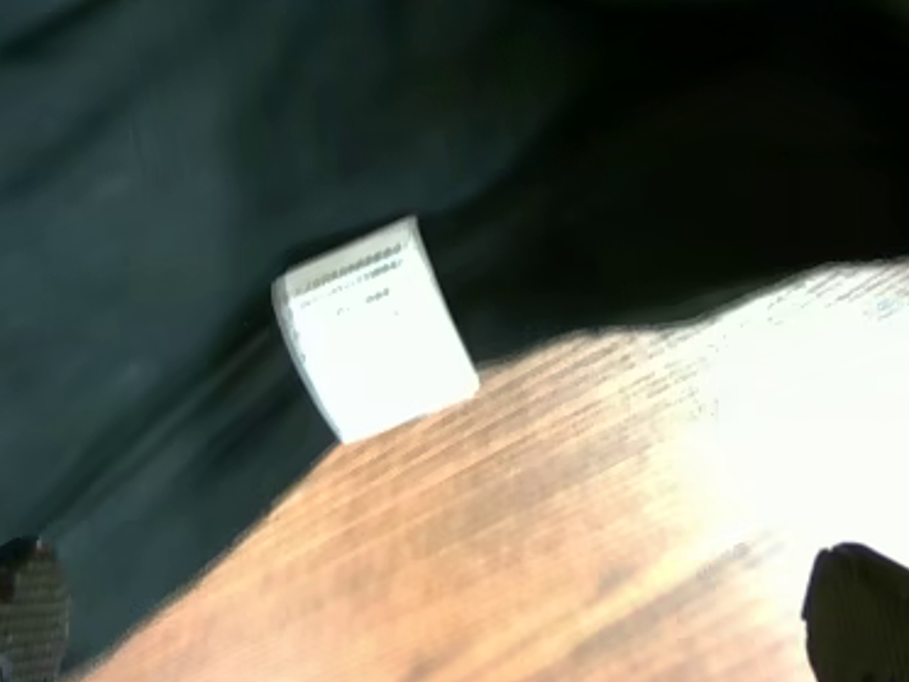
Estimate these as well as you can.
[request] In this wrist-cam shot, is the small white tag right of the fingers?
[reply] Nope
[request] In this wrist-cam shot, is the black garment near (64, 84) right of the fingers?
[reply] Nope
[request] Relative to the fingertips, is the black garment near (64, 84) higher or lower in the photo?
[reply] Higher
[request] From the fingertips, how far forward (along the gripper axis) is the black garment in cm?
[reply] 12.5 centimetres
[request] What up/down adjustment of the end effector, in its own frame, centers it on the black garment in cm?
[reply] Up: 3.7 centimetres
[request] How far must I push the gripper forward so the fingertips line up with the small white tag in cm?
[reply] 10.5 centimetres
